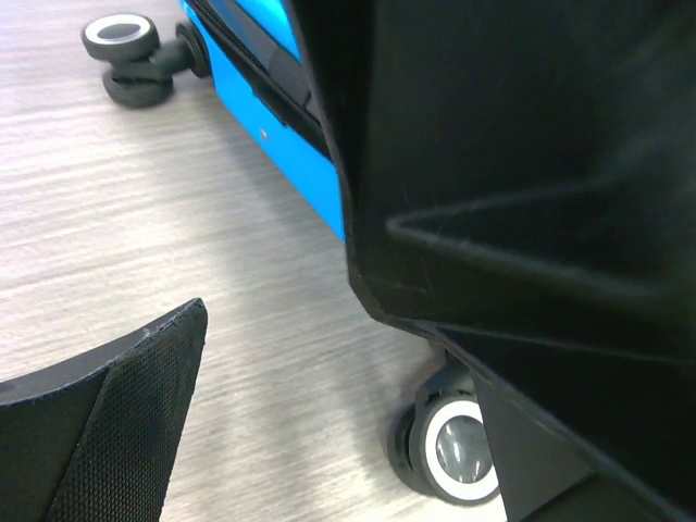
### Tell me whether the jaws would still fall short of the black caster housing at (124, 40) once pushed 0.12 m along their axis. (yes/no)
yes

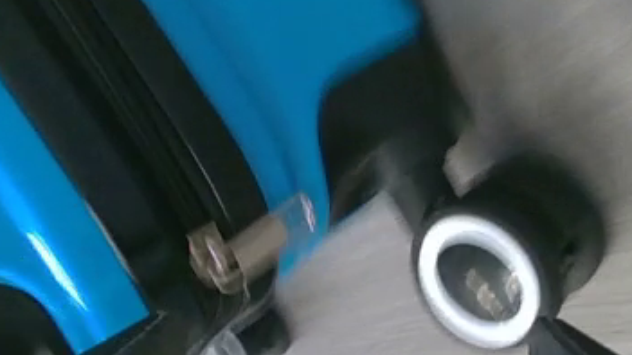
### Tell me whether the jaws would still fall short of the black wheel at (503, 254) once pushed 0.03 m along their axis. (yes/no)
yes

